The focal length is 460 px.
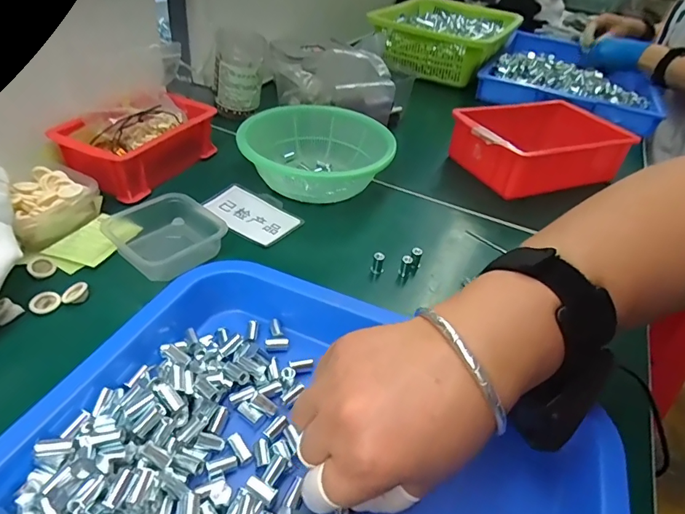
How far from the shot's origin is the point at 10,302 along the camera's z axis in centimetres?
32.9

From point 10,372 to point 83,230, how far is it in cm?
13.8

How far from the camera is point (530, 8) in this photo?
58.14 inches

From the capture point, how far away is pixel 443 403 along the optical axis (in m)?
0.196

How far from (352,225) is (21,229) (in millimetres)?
285

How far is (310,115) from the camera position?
554mm

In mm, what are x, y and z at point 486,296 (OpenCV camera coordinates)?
(70, 19, 224)

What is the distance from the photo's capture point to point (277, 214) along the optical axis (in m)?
0.456

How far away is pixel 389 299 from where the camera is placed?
399 millimetres

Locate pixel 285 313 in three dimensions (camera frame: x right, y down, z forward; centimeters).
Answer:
(-4.3, 4.3, 34.3)

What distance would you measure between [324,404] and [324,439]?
0.015 meters

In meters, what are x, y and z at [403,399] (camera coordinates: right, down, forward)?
(0.026, 0.061, 0.196)

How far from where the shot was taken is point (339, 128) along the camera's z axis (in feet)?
1.816

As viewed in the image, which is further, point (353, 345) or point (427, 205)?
point (427, 205)

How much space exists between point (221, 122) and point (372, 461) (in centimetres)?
53.9

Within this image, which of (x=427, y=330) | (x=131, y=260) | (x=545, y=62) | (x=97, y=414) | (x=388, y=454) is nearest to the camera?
(x=388, y=454)

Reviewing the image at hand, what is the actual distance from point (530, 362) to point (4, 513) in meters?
0.255

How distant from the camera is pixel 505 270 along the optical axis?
230 millimetres

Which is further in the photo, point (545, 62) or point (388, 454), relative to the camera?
point (545, 62)

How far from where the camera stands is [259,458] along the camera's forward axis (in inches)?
10.17

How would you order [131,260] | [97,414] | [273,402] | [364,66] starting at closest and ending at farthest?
[97,414], [273,402], [131,260], [364,66]

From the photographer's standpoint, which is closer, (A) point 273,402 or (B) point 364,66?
(A) point 273,402

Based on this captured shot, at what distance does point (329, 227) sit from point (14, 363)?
278 millimetres
